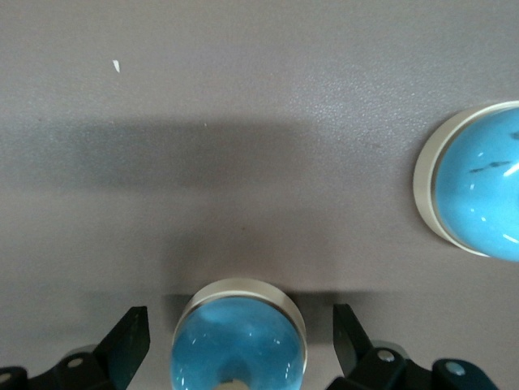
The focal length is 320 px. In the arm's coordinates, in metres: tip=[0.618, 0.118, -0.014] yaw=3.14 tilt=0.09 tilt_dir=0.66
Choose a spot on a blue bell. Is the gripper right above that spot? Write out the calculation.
Blue bell: pixel (238, 345)
Spot straight below the gripper: (240, 310)
Gap right in the image: about 0.005 m
Gap up in the image: about 0.010 m (measured in the arm's xy plane; from this camera angle, the point appears below the landing spot)
Image right, in the arm's axes = (cos(yaw), sin(yaw)) = (cos(3.14), sin(3.14)) = (-1.000, 0.002)
Image up, in the arm's axes = (-sin(yaw), cos(yaw)) = (-0.002, -1.000)
Move = gap right * image right + gap up * image up = 0.005 * (-1.000, 0.002) + 0.010 * (-0.002, -1.000) = (-0.005, -0.010) m
Goal = tip + move = (0.618, 0.118) + (-0.005, -0.010) = (0.613, 0.108) m
Distance to move = sqrt((-0.005)^2 + (-0.010)^2) = 0.011 m
Lined up (within 0.02 m)? 0.011 < 0.02, so yes
